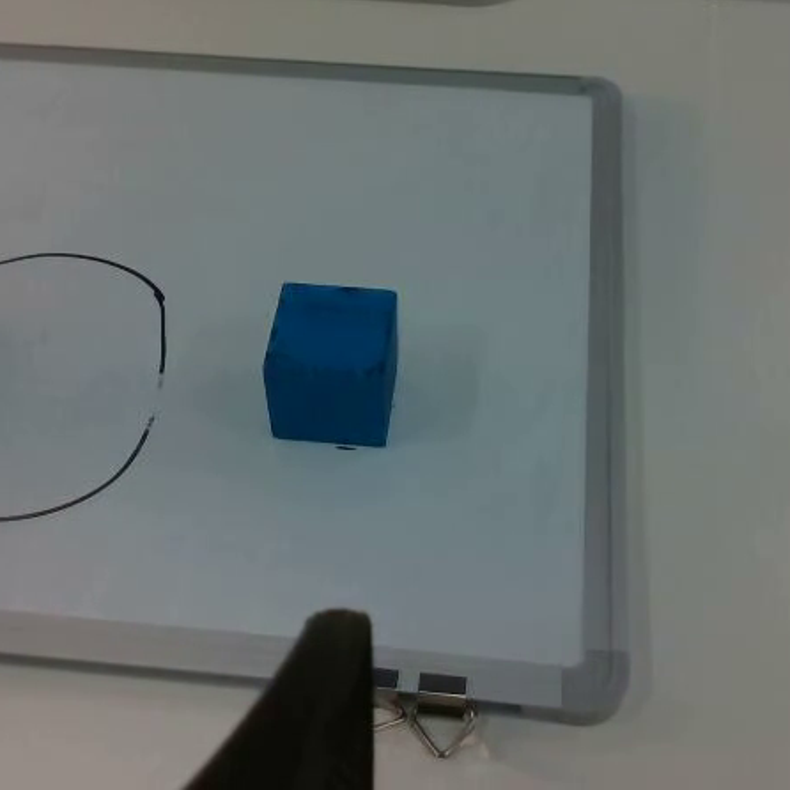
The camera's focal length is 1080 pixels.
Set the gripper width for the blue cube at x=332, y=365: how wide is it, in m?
roughly 0.054 meters
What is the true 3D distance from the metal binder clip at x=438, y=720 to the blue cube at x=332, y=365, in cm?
roughly 14.0 centimeters
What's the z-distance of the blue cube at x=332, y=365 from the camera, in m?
roughly 0.426 meters
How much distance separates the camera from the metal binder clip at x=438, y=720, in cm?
roughly 39.4 centimeters
